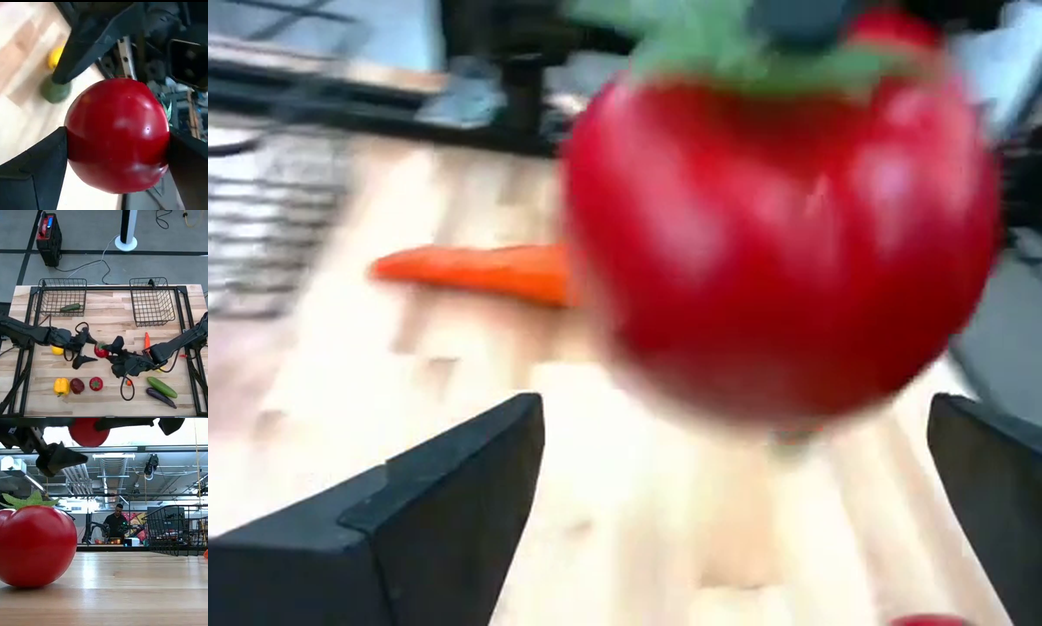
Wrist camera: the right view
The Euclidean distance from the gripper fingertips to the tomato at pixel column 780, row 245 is 1.7 inches.
